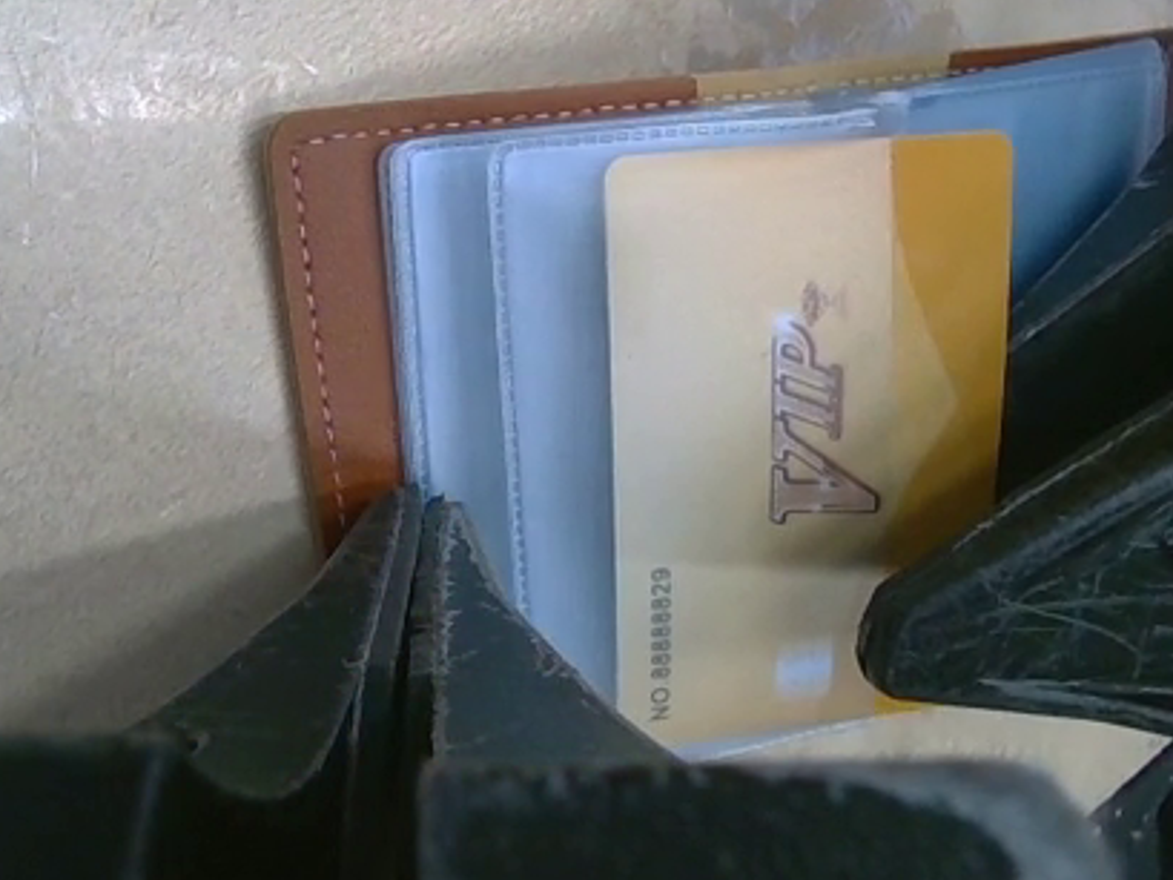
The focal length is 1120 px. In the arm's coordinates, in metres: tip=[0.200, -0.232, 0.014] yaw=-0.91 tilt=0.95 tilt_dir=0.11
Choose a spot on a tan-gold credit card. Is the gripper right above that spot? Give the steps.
Tan-gold credit card: pixel (810, 293)
Spot straight below the gripper: (389, 513)
Gap right in the image ≈ 0.037 m
Gap up in the image ≈ 0.031 m
Image right, in the arm's axes = (cos(yaw), sin(yaw)) = (cos(-0.91), sin(-0.91)) = (0.614, -0.790)
Image up, in the arm's axes = (-sin(yaw), cos(yaw)) = (0.790, 0.614)
Move = gap right · image right + gap up · image up = 0.037 · (0.614, -0.790) + 0.031 · (0.790, 0.614) = (0.047, -0.010) m
Goal = tip + move = (0.200, -0.232) + (0.047, -0.010) = (0.247, -0.242) m
Length of the move = √(0.047² + (-0.010)²) = 0.048 m
Lined up (within 0.02 m)? 0.048 ≥ 0.02, so no
